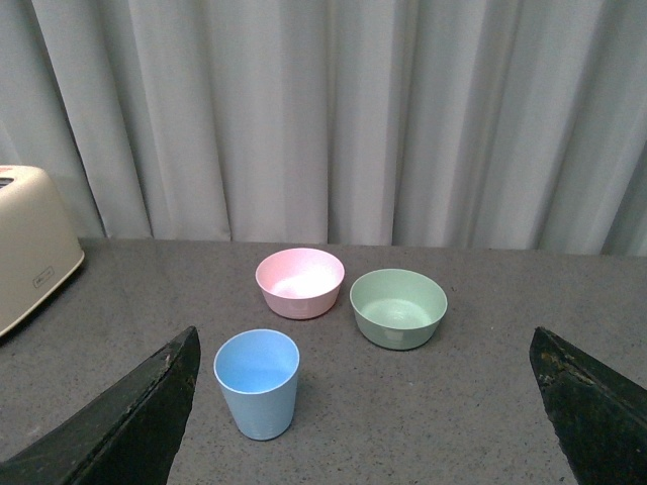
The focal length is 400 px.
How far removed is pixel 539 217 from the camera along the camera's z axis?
67.3cm

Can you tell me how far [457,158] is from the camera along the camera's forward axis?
626mm

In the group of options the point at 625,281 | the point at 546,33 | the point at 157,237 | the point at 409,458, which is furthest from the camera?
the point at 157,237

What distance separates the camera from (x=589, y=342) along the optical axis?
49.4 centimetres

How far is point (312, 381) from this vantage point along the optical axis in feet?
1.451

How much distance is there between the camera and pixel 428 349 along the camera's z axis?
484 millimetres

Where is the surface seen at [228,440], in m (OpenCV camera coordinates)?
(-0.091, 0.184, 0.382)

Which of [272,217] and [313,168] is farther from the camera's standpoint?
[272,217]

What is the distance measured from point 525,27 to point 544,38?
0.031m

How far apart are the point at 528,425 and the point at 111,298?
0.547m

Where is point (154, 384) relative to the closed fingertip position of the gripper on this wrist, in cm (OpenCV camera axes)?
(-4.1, 0.4, -2.3)

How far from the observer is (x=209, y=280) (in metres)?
0.611

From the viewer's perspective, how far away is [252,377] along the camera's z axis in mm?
414

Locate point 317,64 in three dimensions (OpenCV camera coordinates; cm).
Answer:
(-0.9, -25.6, 56.0)

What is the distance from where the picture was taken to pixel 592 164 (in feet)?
2.123

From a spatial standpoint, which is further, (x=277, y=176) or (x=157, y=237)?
(x=157, y=237)

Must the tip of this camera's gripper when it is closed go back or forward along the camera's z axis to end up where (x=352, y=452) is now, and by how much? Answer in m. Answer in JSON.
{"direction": "forward", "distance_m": 0.271}

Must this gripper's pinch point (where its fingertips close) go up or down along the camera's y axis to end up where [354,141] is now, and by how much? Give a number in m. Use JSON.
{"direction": "up", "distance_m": 0.187}

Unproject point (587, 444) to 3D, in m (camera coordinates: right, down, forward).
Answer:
(0.053, 0.040, 0.080)

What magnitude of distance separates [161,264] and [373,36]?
0.467m

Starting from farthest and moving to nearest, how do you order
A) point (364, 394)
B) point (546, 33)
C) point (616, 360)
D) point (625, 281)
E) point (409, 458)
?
point (625, 281) > point (546, 33) > point (616, 360) > point (364, 394) > point (409, 458)

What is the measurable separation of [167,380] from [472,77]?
60.0 cm

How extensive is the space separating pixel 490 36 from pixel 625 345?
1.432 ft

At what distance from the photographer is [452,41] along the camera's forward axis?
1.825 ft

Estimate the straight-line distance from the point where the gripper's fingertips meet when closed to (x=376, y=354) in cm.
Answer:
39.5

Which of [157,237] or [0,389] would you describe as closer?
[0,389]

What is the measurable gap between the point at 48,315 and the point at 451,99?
2.118ft
